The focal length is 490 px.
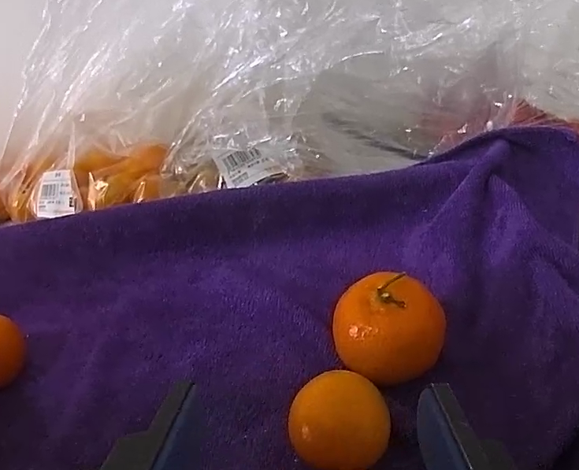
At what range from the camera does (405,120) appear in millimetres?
277

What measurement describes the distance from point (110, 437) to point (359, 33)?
0.233 metres

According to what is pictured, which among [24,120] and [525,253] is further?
[24,120]

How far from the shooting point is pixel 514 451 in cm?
13.6

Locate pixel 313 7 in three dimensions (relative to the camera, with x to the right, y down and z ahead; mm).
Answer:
(12, -128, 251)

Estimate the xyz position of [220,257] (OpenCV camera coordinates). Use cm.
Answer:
(-3.8, 1.2, 26.5)

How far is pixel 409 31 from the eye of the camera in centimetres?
23.7

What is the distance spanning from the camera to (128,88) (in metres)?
0.338

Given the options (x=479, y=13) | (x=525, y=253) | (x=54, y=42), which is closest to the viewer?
(x=525, y=253)

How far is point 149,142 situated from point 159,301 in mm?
152

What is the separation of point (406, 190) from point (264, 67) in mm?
114

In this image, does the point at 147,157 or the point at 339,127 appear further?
the point at 147,157

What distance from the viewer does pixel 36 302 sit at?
0.262m

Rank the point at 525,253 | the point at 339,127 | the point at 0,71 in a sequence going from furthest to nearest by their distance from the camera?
1. the point at 0,71
2. the point at 339,127
3. the point at 525,253

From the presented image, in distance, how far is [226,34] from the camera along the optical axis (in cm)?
31.1

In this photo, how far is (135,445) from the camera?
0.083 m

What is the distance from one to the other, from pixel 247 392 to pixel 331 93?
0.173m

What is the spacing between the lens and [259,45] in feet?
0.928

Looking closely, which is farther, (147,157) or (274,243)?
(147,157)

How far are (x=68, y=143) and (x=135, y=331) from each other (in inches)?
7.56

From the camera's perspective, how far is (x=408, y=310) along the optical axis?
16.4cm

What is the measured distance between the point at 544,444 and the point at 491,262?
0.093m

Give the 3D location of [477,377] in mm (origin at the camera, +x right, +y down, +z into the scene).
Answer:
(72, 54, 170)
